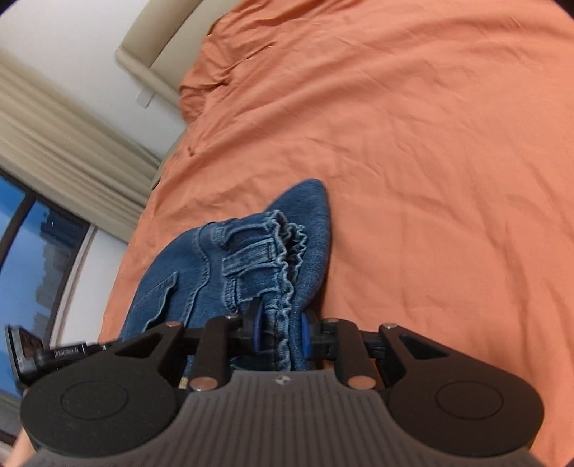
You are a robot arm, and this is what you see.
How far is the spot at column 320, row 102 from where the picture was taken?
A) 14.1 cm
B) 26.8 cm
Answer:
B) 26.8 cm
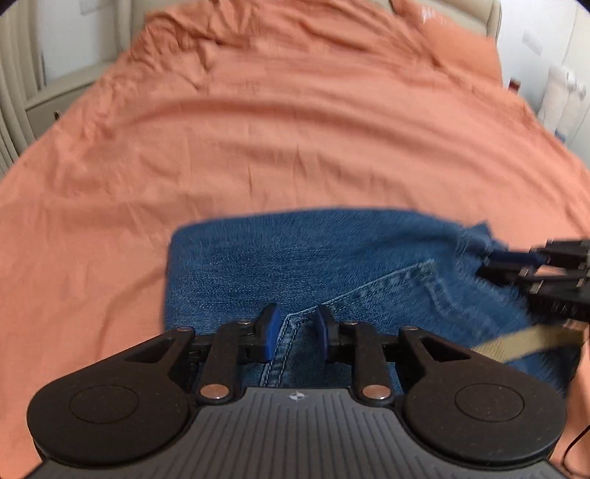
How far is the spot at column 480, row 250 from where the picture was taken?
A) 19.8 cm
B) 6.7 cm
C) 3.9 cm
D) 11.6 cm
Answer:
A) 19.8 cm
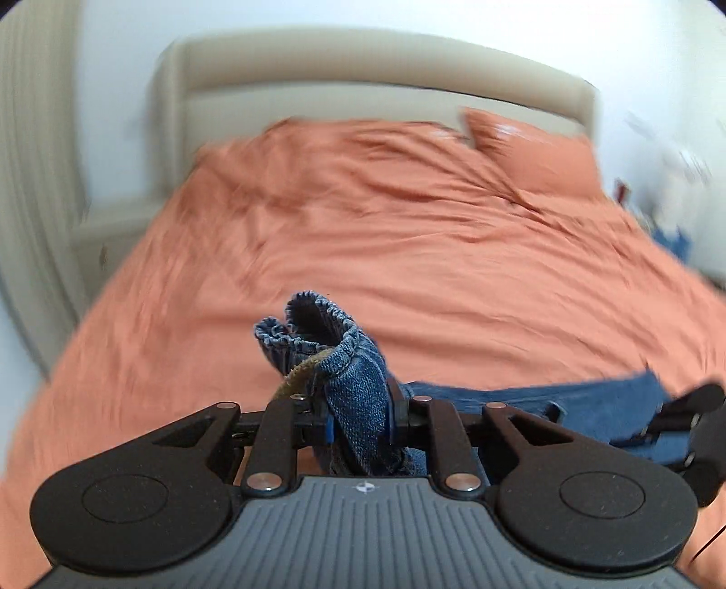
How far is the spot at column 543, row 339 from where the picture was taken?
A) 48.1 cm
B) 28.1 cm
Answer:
A) 48.1 cm
